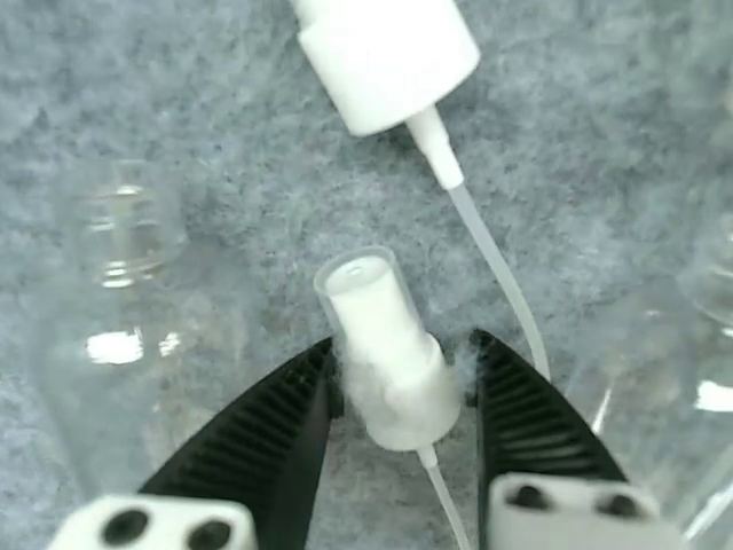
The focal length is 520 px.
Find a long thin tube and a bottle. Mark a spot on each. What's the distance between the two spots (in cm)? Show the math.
Long thin tube: at (462, 199), depth: about 10.4 cm
Bottle: at (141, 354), depth: about 13.1 cm
Gap in the image plane: about 8.4 cm
Depth gap = 13.1 - 10.4 = 2.7 cm
Straight-line distance = sqrt(gap in the image plane^2 + depth gap^2) = sqrt(8.4^2 + 2.7^2) = 8.8 cm
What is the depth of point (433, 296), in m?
0.117
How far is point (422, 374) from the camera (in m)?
0.111
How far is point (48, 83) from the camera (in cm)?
9.6
